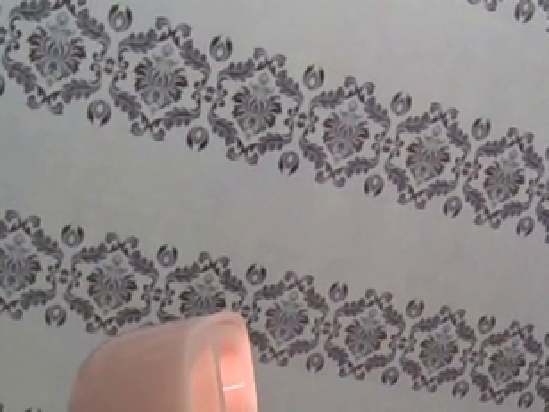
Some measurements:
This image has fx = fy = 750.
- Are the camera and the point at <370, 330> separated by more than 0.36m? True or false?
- true
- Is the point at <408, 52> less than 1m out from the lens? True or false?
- true
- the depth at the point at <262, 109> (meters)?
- 0.477m
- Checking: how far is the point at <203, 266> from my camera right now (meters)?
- 0.498m
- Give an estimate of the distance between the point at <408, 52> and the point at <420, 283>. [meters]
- 0.159m
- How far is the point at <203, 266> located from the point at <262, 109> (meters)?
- 0.109m
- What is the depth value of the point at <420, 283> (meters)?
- 0.527m
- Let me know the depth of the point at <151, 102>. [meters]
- 0.465m
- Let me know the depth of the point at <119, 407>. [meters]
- 0.070m
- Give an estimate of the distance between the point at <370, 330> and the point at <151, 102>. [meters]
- 0.218m
